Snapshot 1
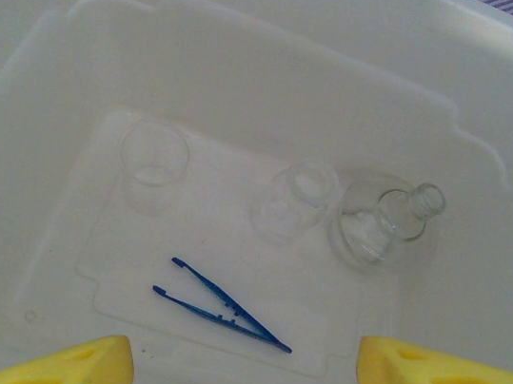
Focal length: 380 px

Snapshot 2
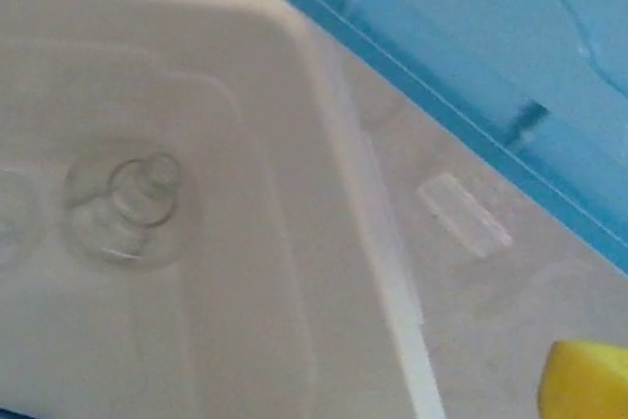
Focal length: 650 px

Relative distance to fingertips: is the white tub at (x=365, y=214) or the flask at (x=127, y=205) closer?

It would be the white tub.

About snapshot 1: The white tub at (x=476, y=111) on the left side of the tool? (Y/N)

N

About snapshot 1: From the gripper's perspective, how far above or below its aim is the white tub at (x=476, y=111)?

That's 3.0 centimeters up, gripper frame.

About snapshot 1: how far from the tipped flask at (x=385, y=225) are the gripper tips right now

It measures 22.5 centimeters.

